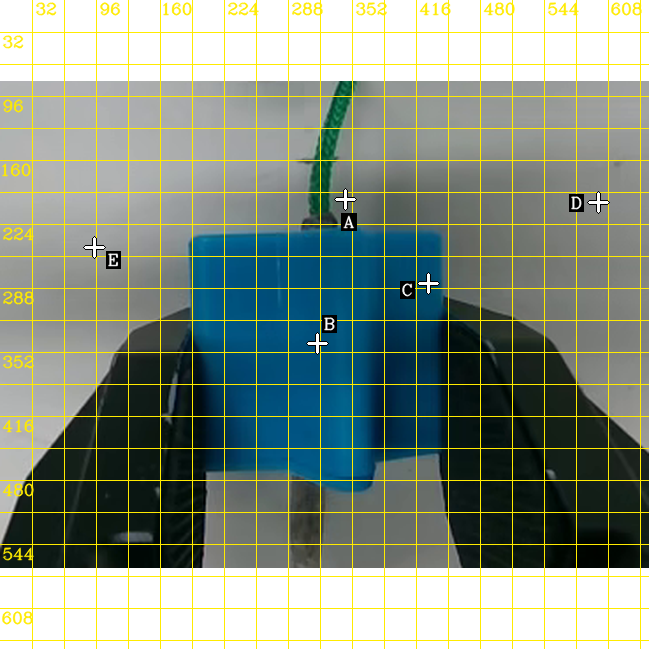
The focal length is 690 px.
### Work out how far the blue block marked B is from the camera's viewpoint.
8.0 centimeters

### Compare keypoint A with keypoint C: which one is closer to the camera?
keypoint C

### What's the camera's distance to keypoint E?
10.6 centimeters

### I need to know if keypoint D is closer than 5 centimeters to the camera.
no

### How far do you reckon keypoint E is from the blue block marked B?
4.6 centimeters

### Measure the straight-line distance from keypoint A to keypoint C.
2.7 centimeters

